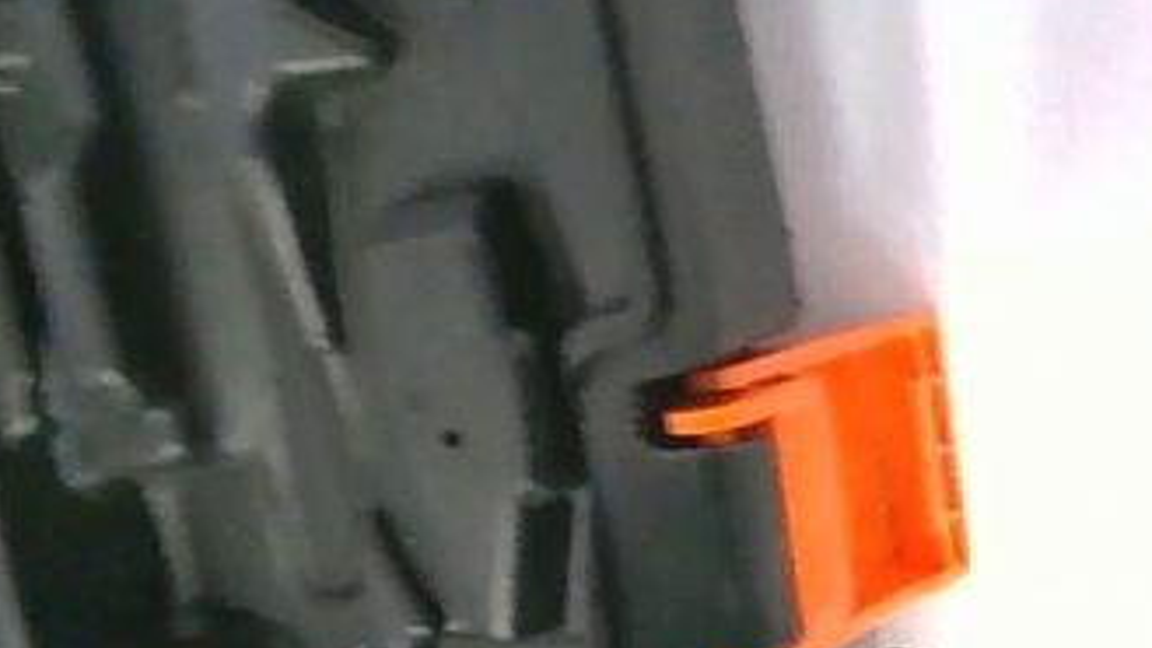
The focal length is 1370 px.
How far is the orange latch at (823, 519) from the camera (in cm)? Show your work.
Actual span ~ 3.4 cm
Edge pixels: (796, 349), (844, 643)
Span in pixels = sqrt((844 - 796)**2 + (643 - 349)**2) = 298 px
Distance from the camera = focal length * actual span / span in pixels = 1370 * 3.4 / 298 = 15.6 cm
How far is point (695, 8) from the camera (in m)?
0.148
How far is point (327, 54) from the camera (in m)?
0.165
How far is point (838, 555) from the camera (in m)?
0.157
